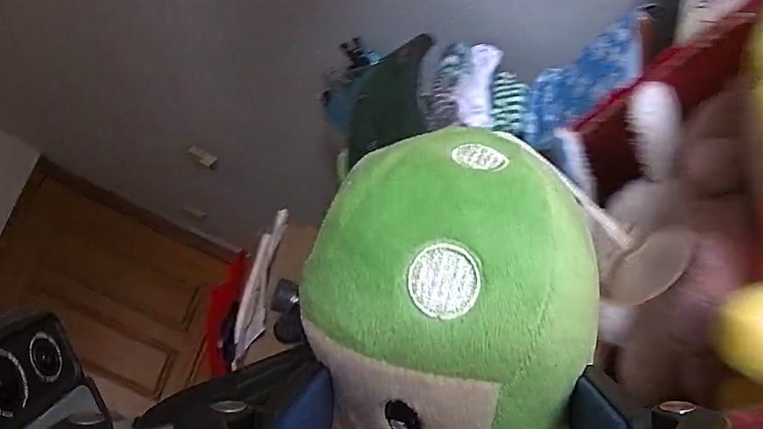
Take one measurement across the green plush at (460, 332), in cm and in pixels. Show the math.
Actual size ≈ 6.3 cm
Edges: (301, 301), (590, 359)
Size in the image = √((590 − 301)² + (359 − 301)²) = 295 px
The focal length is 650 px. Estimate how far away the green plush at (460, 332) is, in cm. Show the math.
Depth = focal length × actual size ÷ size in the image = 650 × 6.3 ÷ 295 = 13.9 cm
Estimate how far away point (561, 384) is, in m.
0.128
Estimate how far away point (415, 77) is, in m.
0.917
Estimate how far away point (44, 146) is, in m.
2.386
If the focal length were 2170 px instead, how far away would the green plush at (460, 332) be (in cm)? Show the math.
Depth = focal length × actual size ÷ size in the image = 2170 × 6.3 ÷ 295 = 46.3 cm
